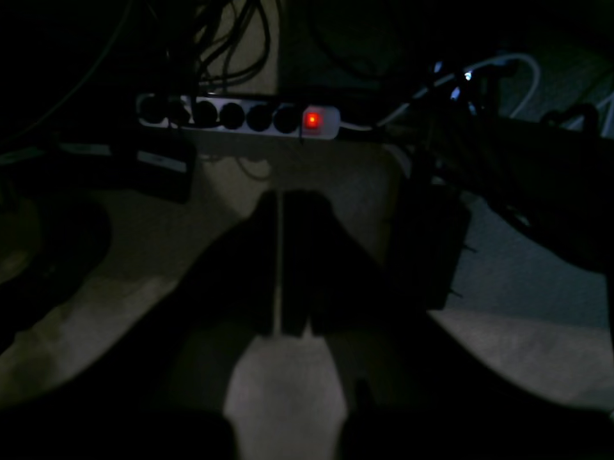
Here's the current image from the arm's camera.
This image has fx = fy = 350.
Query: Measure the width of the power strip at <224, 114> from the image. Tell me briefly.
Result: 0.048 m, roughly.
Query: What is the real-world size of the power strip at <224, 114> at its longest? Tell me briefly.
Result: I'd put the power strip at <224, 114> at 0.312 m.
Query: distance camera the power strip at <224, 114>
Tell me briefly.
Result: Approximately 0.525 m.
